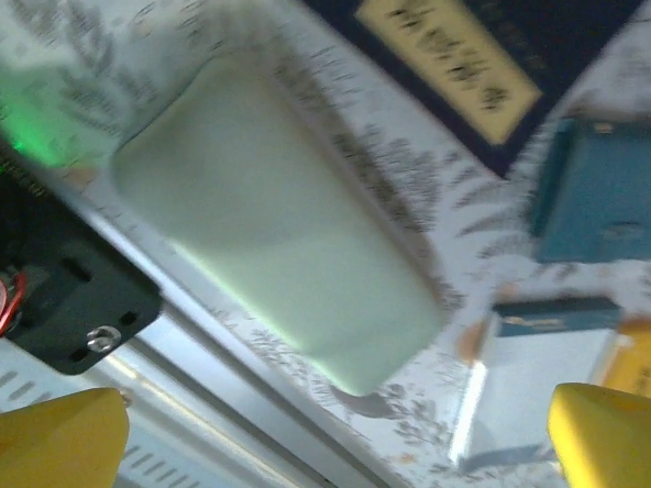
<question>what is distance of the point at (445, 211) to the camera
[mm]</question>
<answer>236 millimeters</answer>
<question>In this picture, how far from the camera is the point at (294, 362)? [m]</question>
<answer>0.265 meters</answer>
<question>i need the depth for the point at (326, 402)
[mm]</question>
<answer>285 millimeters</answer>
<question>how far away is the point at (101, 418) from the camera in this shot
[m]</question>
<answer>0.085 meters</answer>
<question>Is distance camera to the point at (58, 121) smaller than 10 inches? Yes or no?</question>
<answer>yes</answer>
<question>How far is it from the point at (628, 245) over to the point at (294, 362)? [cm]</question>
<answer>21.3 centimeters</answer>
